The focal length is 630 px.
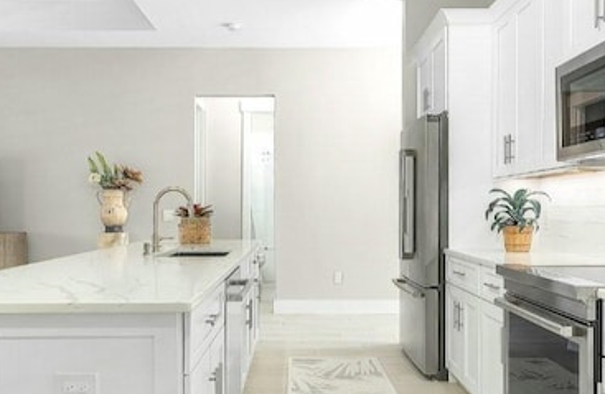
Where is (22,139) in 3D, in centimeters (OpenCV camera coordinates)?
(-292, -59, 681)

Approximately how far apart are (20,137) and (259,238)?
10.4 feet

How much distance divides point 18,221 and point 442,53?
489 centimetres

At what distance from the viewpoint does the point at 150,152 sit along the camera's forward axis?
6777mm

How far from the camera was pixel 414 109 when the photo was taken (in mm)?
4780

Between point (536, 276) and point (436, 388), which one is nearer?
point (536, 276)

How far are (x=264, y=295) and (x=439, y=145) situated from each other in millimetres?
4725

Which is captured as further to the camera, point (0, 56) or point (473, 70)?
point (0, 56)

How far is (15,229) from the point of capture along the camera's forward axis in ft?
22.2

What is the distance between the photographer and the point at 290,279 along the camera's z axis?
21.6 feet

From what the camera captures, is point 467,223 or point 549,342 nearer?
point 549,342

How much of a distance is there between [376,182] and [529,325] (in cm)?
438

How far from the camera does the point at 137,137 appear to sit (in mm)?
6780

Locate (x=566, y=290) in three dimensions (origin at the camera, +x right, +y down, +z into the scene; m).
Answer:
(0.83, 0.29, 1.93)

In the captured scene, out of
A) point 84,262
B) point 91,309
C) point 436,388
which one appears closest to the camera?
point 91,309

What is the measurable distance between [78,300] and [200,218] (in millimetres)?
2250

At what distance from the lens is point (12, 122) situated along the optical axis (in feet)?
22.4

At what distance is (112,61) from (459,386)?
4.95 m

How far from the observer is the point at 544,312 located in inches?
82.4

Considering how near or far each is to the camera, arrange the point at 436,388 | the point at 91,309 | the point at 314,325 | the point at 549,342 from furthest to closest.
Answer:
the point at 314,325
the point at 436,388
the point at 549,342
the point at 91,309

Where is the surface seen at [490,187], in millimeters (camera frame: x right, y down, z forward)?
(1168, -60, 3870)

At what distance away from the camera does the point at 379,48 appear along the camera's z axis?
21.6ft

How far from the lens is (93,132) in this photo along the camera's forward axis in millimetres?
6794
